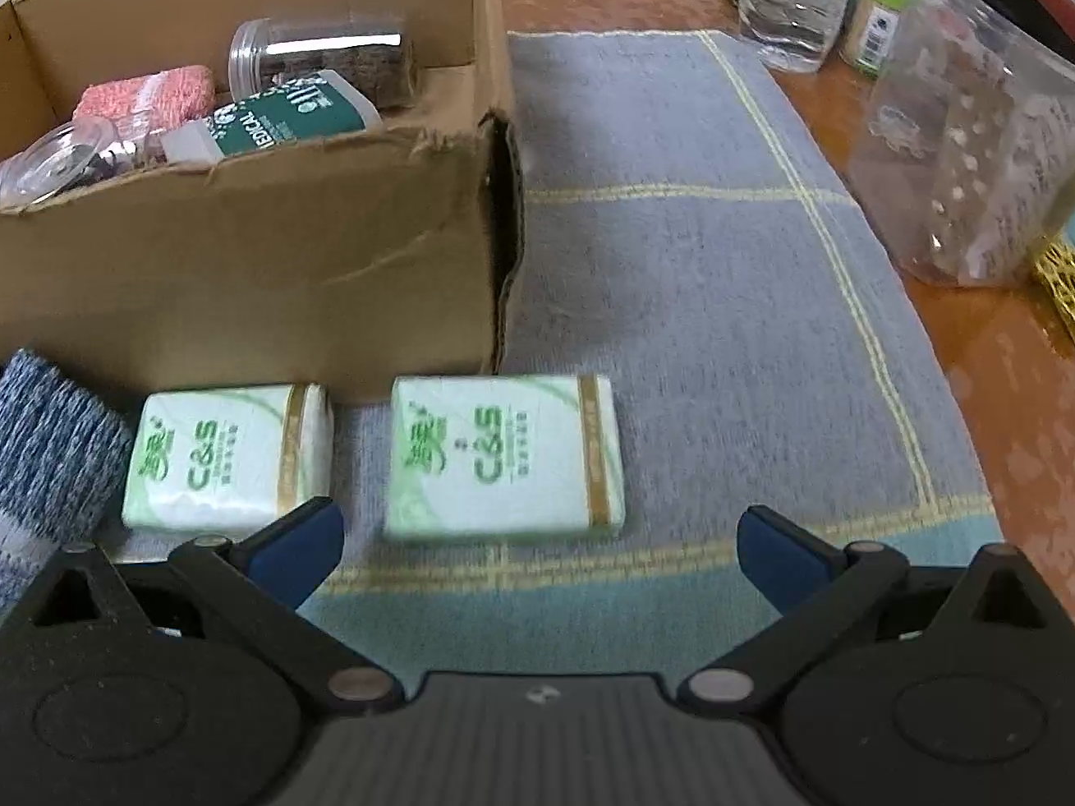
toward the cardboard box seen at (351, 263), the camera-relative depth direction for the pink roll seen at (177, 96): closer
Relative to the green-and-white tissue pack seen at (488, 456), the pink roll seen at (177, 96) in camera depth is farther.
Which way the blue knit sock roll seen at (36, 471) moves to reach the green-and-white tissue pack, left or right in the image: right.
The side of the image the pink roll seen at (177, 96) must move toward to reach the cardboard box seen at (351, 263) is the right.
toward the blue knit sock roll seen at (36, 471), the camera-relative depth direction for the pink roll seen at (177, 96): closer
In image terms, the vertical direction the pink roll seen at (177, 96) must move to reach the green-and-white tissue pack is down.
